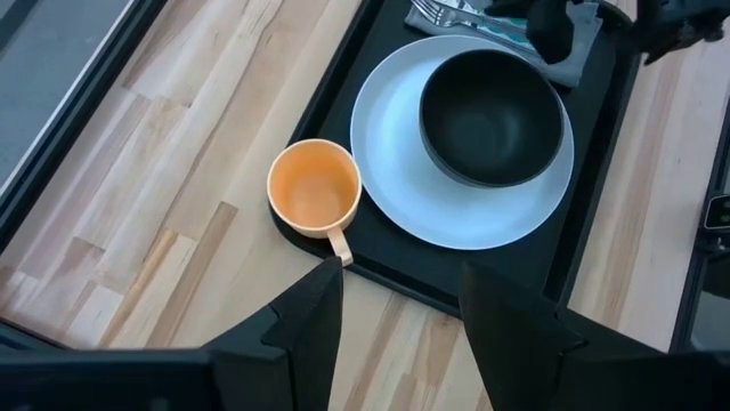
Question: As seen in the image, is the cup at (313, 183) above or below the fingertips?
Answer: The cup at (313, 183) appears above the fingertips in the image.

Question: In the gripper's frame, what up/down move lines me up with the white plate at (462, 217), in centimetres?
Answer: The TCP, moving up or down in the tool frame to center on the white plate at (462, 217), needs to go 10 cm down.

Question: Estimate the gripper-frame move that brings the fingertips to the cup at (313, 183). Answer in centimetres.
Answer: In the end effector's own frame, reaching the cup at (313, 183) takes a move of 7 cm to the left, 6 cm down and 29 cm forward.

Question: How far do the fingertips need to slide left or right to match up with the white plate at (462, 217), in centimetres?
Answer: Roughly 10 cm to the right for the white plate at (462, 217).

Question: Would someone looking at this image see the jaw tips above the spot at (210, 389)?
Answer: Yes.

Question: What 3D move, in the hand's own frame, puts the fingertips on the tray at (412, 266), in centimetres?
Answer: In the end effector's own frame, reaching the tray at (412, 266) takes a move of 4 cm to the right, 15 cm down and 28 cm forward.

